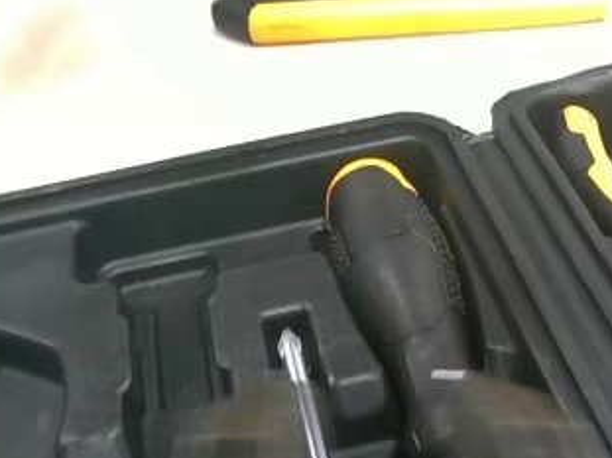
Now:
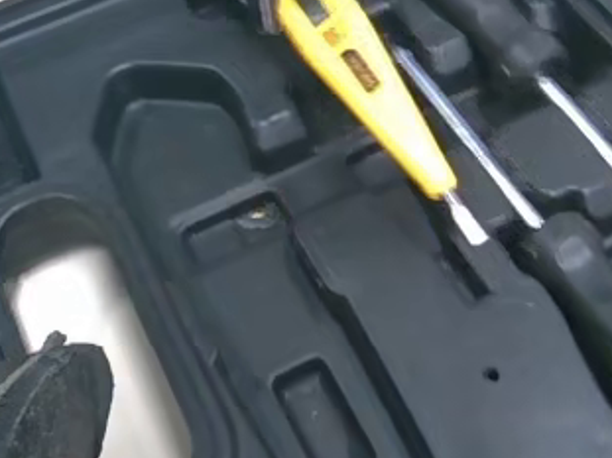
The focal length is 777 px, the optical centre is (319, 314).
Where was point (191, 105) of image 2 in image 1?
[35, 384]
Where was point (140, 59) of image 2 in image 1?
out of view
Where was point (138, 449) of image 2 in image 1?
out of view
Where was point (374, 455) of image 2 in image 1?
out of view
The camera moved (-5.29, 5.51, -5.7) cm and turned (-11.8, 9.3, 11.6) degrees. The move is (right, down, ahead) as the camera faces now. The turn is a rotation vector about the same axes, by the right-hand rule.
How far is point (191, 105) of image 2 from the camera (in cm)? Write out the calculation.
Same point in image 1: (35, 384)
Lens distortion: small
With the camera's turn undone = (35, 384) rotated by (11.8, -9.3, -11.6) degrees = (-111, 297)
Shift in x = -111 - 191 = -302 px
Pixels from centre = -111 - 319 = -430 px
Depth = (focal length × move right - pixels from centre × move ahead) / shift = (777 × (-5.29) - (-430) × (-5.7)) / (-302) = (-4110.33 - 2451) / (-302) = -6561.33 / (-302) = 21.7 cm
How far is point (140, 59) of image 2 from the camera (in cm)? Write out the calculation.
Same point in image 1: out of view, so can't triangulate
Estimated depth ≈ 21.5 cm
